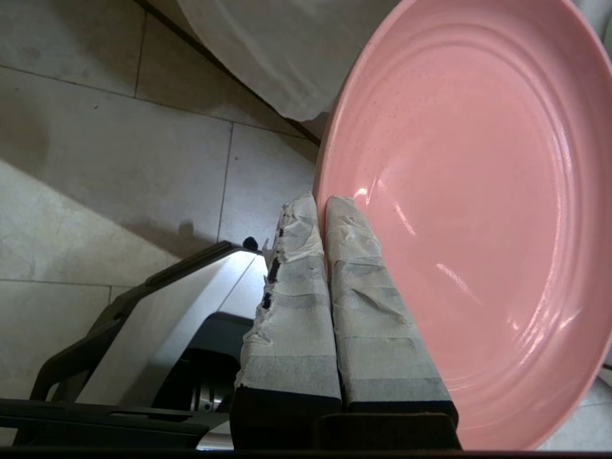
I need to know which of pixel (521, 126) and pixel (66, 335) is farther from the camera.
Answer:
pixel (66, 335)
Straight-line distance, pixel (303, 243) to pixel (43, 149)? [inches]
Answer:
27.0 in
I wonder if pixel (430, 278) is further away from the camera than pixel (35, 317). (yes/no)
Answer:
no
pixel (303, 243) or pixel (95, 142) nearer to camera
Answer:
pixel (303, 243)
Estimate, in the real 3D scene, the distance from pixel (95, 142) to pixel (430, 278). [inches]
Answer:
25.9 in
How far off is pixel (35, 317) from pixel (66, 335)? [inches]
Answer:
2.2 in
Quick one: depth of pixel (43, 149)? [inches]
Answer:
25.1 in
